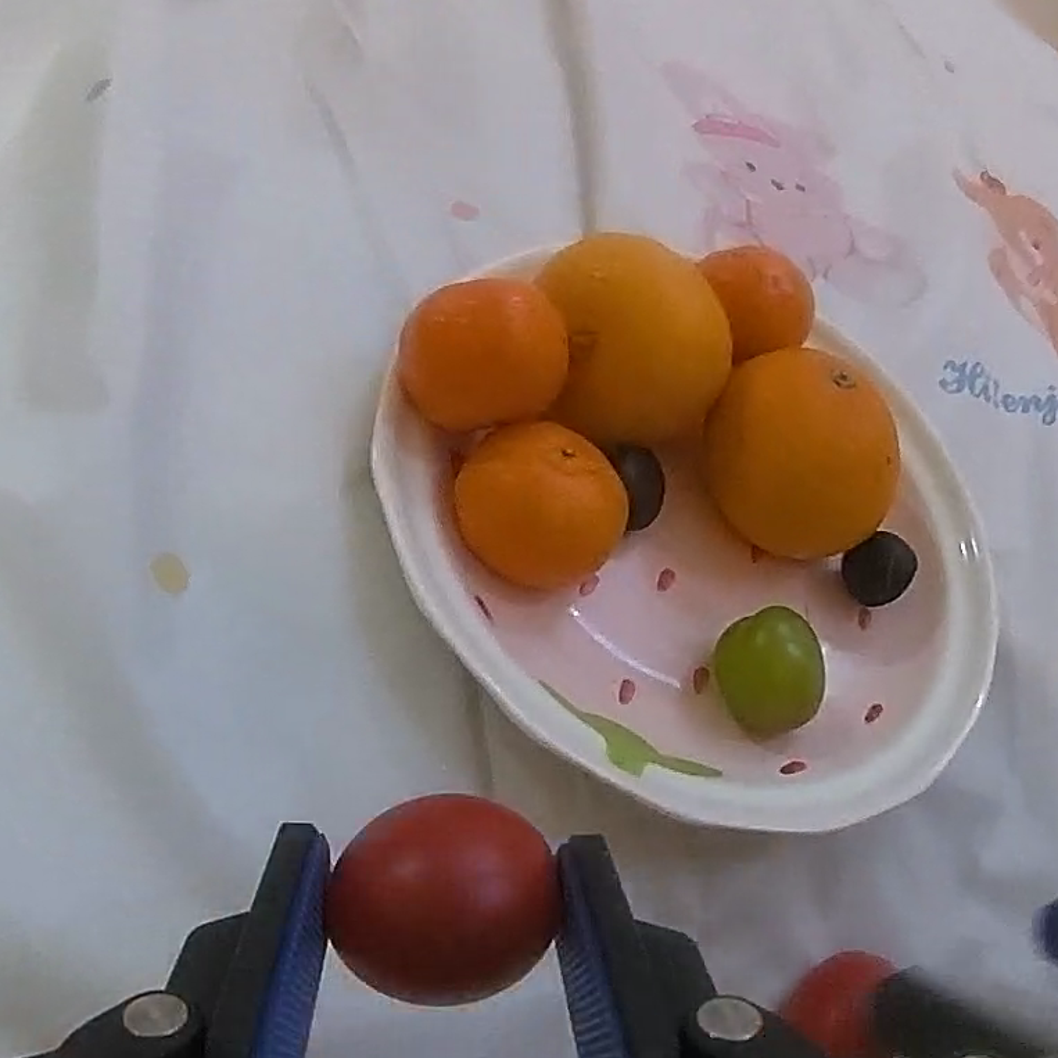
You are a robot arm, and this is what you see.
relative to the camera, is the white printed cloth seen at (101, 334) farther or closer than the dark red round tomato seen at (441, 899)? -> farther
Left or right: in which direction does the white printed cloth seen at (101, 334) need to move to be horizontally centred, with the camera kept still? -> right
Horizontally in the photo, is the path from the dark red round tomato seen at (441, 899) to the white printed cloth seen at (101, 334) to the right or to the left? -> left
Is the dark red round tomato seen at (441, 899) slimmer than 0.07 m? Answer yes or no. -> yes
